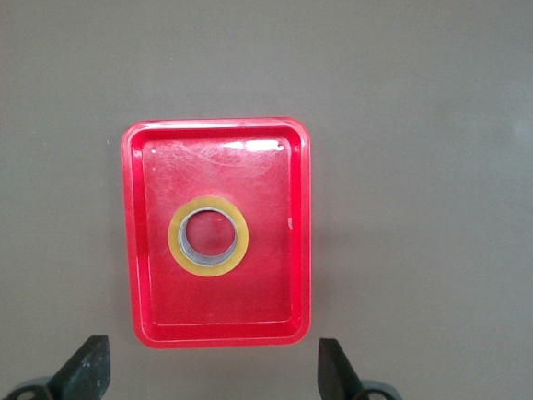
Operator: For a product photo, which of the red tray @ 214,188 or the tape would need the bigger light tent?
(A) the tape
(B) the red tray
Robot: B
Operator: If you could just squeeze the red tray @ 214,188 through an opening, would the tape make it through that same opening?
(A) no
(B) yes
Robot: B
